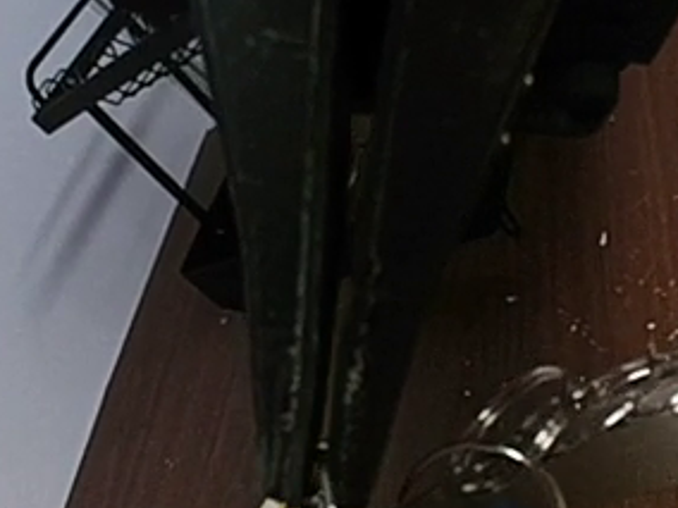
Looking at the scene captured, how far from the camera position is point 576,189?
1.683 feet

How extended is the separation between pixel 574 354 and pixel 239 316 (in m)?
0.337

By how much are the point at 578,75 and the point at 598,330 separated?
0.328 metres

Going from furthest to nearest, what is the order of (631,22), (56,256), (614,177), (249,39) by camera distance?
(56,256) → (614,177) → (631,22) → (249,39)

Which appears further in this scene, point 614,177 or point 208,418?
point 208,418

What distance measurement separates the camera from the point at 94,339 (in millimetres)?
792

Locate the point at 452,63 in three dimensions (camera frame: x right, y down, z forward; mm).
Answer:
(13, -22, 92)

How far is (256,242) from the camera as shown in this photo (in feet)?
0.316

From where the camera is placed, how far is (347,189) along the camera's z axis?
10.0 centimetres

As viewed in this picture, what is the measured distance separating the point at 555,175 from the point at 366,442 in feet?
1.532

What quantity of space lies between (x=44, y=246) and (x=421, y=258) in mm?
747

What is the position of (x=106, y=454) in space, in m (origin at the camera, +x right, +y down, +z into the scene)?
(-0.212, 0.188, 0.706)

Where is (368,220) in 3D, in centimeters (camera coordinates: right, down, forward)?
(0.3, -0.4, 9.4)

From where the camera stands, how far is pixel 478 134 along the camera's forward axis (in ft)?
0.306

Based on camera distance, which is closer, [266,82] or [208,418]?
[266,82]

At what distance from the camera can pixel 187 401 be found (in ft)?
2.199

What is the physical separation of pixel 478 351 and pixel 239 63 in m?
0.419

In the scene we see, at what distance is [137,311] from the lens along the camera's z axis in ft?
2.729

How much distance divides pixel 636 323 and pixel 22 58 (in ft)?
2.255

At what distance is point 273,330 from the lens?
3.82 inches

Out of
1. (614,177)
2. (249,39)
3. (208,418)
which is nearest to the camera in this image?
(249,39)

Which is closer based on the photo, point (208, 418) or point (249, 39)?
point (249, 39)

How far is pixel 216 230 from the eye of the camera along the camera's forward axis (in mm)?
695
